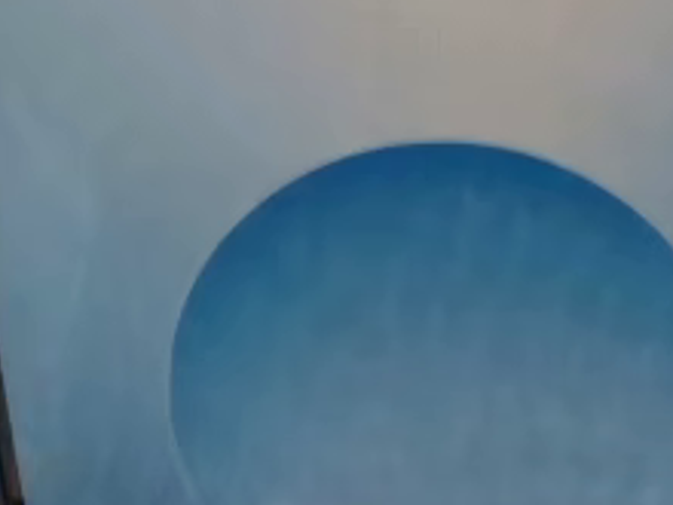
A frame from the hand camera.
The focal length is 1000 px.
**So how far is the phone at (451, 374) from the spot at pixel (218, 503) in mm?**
Just about 23 mm.

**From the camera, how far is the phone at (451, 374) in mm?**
The camera is 79 mm from the phone at (451, 374).

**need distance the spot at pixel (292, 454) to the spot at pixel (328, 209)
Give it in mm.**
Around 21 mm, point to point.

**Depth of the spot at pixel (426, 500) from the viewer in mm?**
The depth is 83 mm.

